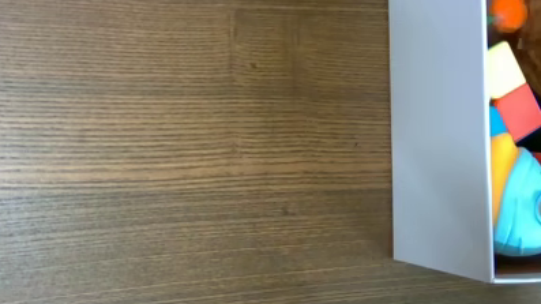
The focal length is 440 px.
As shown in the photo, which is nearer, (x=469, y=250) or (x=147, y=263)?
(x=469, y=250)

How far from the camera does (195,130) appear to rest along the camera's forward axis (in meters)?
0.244

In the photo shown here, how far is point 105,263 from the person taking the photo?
0.752 ft

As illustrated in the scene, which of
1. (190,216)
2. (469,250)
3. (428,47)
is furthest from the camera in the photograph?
(190,216)

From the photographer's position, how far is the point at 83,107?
0.780 feet

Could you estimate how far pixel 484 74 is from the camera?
0.553 feet

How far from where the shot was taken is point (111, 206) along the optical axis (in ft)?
0.765

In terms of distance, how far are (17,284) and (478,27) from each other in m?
0.241

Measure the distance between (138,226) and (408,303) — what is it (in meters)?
0.158

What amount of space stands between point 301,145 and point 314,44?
6.0 centimetres

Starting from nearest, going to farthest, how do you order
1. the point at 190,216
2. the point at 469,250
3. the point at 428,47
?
1. the point at 469,250
2. the point at 428,47
3. the point at 190,216

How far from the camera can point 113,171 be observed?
0.773 feet

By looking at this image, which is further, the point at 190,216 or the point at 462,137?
the point at 190,216

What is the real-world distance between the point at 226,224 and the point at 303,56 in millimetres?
104

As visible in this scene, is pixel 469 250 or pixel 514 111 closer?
pixel 469 250

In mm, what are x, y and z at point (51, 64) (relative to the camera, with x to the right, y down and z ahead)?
(-109, -43, 238)

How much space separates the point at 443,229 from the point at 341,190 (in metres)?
0.071

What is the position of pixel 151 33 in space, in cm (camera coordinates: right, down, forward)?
(-6.2, -6.2, 24.8)

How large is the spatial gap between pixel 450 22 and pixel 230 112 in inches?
4.74

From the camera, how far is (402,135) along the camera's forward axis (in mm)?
241

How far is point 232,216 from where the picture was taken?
9.50 inches

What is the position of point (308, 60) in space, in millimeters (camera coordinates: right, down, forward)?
(23, -52, 259)

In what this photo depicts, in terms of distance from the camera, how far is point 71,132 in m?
0.235
